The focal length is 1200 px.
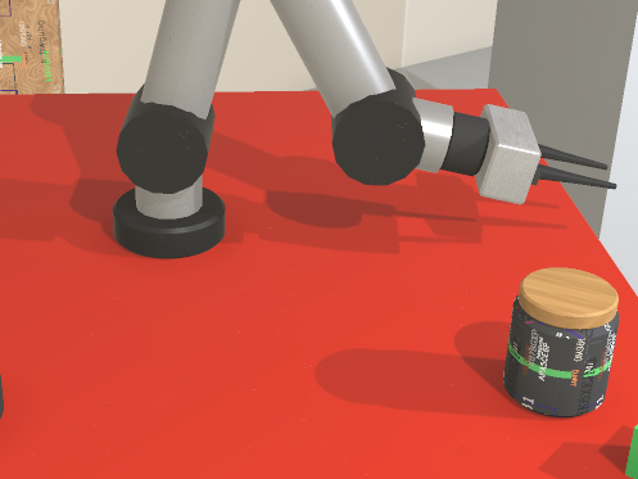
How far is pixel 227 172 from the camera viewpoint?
1.413 metres

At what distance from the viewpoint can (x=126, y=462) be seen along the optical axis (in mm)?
929

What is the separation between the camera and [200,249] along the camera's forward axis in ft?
4.028

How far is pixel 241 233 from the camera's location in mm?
1279

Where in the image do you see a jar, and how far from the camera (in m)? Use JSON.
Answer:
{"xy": [561, 342], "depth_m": 0.968}

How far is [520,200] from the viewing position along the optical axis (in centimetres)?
119.5

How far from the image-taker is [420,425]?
990 mm

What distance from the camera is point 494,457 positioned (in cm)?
95.7

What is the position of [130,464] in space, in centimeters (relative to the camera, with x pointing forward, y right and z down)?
(92.8, -14.7, 17.6)

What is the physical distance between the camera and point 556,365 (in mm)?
979
